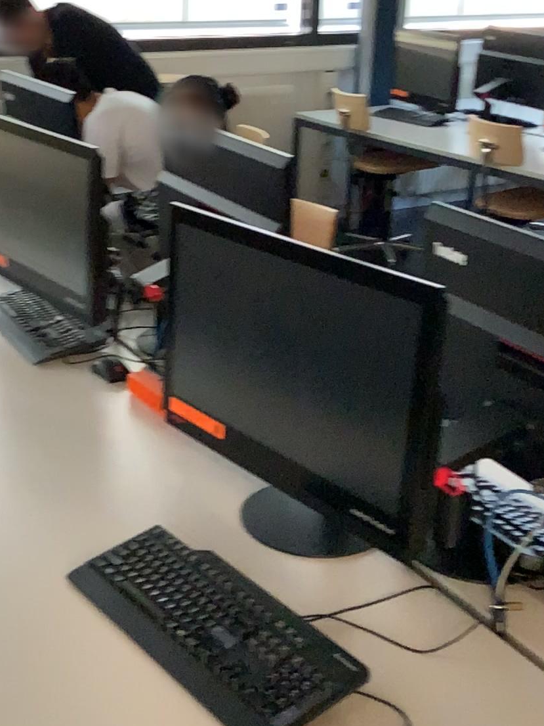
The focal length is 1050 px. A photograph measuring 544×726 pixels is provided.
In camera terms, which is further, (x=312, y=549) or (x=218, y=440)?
(x=218, y=440)

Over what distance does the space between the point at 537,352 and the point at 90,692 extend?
79 cm

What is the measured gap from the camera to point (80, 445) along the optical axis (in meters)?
1.93

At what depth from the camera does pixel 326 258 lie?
1499 mm

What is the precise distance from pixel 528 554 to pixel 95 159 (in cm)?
125

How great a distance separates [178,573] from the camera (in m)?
1.49

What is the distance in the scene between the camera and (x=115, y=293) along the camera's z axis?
234 centimetres

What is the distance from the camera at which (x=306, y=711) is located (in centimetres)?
125

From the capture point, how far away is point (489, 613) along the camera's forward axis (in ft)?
4.89

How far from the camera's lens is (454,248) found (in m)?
1.71

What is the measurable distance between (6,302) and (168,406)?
2.63 feet

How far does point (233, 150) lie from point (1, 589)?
3.96 ft

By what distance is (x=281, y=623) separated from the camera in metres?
1.39

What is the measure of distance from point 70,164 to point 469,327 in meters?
1.12

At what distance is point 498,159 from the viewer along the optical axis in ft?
15.4

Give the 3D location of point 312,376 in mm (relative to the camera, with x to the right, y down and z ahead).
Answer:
(57, 20, 1524)

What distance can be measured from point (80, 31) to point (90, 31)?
0.05m

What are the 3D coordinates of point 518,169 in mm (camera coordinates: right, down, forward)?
(1067, -837, 4583)

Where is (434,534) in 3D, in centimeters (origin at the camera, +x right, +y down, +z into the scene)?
(24, 25, 157)
